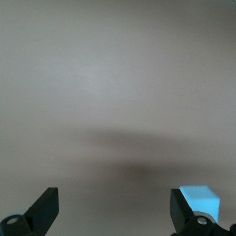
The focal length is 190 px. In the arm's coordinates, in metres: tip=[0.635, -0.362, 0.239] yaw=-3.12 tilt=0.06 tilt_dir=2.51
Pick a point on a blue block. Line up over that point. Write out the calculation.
Blue block: at (202, 199)
Where the gripper would land: (116, 135)
Error right in the picture: about 0.158 m
Error up in the picture: about -0.113 m
Picture right, in the arm's axes = (cos(yaw), sin(yaw)) = (cos(-3.12), sin(-3.12)) = (-1.000, -0.022)
Picture up, in the arm's axes = (-sin(yaw), cos(yaw)) = (0.022, -1.000)
Move = error right * picture right + error up * picture up = 0.158 * (-1.000, -0.022) + (-0.113) * (0.022, -1.000) = (-0.160, 0.110) m
New position = tip + move = (0.635, -0.362) + (-0.160, 0.110) = (0.475, -0.252) m
Distance to move = sqrt((-0.160)^2 + 0.110^2) = 0.194 m
Lined up already (within 0.02 m)? 0.194 >= 0.02, so no
